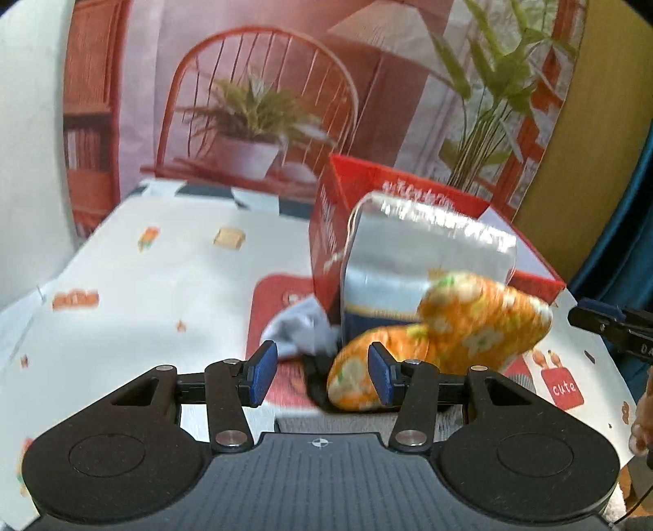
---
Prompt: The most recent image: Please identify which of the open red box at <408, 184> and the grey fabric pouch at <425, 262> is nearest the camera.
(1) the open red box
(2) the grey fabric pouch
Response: 2

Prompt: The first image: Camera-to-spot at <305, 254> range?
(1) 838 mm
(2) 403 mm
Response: 2

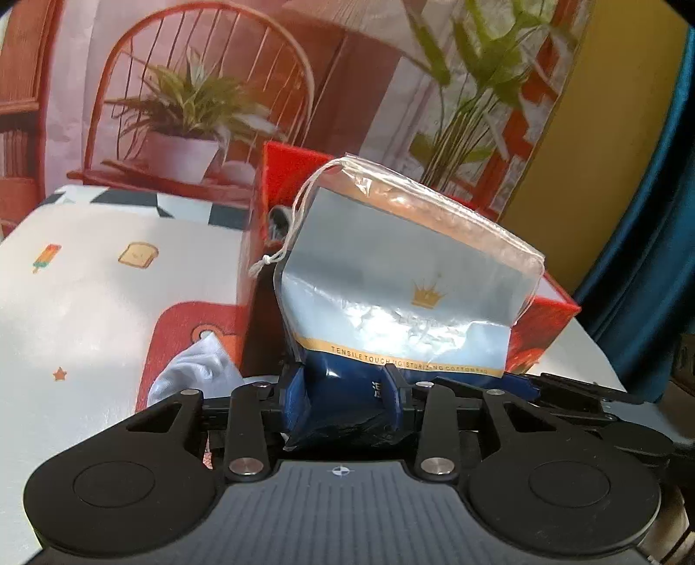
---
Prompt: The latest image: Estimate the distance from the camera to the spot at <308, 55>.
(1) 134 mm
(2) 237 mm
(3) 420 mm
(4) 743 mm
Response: 3

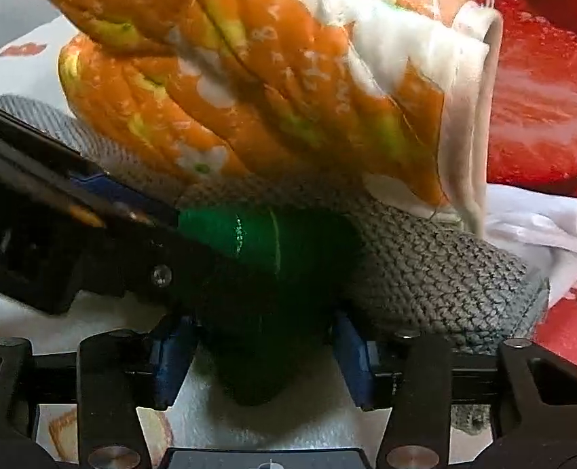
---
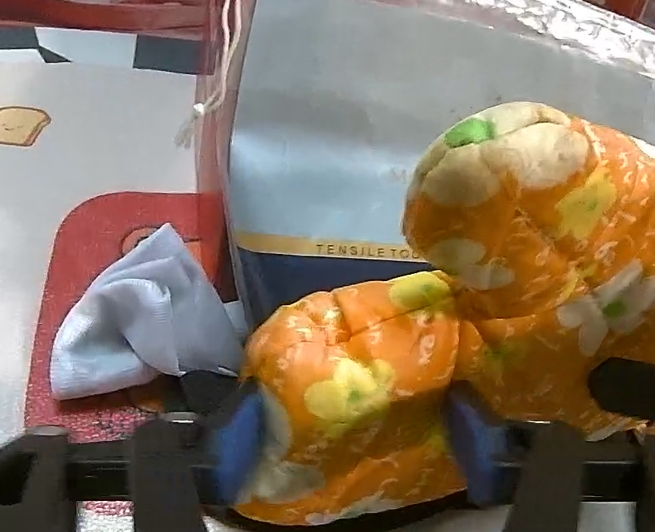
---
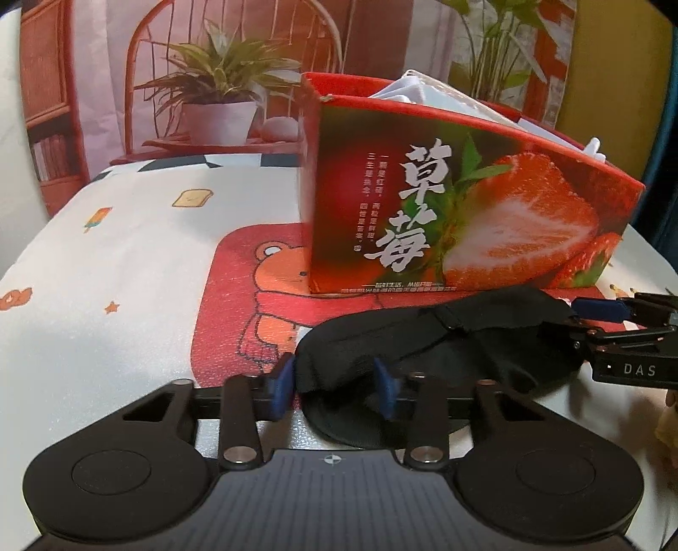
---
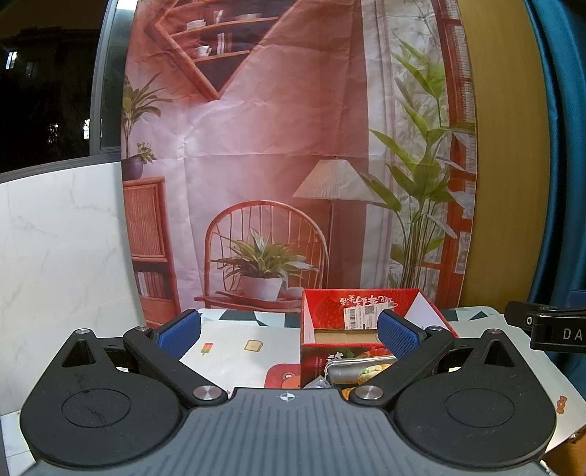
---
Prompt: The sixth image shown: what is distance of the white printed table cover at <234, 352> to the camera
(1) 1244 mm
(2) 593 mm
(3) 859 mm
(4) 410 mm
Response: 2

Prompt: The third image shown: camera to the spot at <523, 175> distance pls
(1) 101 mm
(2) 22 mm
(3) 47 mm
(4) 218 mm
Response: 4

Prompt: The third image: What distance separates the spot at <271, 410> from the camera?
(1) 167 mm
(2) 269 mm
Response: 1

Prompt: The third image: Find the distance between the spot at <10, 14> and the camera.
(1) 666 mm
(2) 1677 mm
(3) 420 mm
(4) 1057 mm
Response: 4

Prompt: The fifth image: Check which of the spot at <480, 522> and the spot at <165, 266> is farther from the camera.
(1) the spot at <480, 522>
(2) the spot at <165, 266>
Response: 2

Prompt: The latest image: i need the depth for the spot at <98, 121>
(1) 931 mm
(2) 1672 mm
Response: 1

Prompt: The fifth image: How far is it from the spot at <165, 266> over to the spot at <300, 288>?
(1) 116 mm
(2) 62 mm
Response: 1

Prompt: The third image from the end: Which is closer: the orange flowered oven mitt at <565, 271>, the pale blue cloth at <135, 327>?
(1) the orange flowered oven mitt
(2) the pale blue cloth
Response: 1

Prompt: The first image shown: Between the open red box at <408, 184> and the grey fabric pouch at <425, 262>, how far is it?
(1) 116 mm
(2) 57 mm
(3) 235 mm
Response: 3

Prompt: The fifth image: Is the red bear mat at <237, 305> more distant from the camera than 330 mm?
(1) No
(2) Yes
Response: 1

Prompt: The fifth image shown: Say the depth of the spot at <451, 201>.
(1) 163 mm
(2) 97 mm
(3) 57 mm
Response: 1

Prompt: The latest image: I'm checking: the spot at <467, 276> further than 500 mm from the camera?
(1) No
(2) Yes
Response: 2

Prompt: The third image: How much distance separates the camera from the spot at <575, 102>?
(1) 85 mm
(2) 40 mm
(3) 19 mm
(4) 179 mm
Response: 4

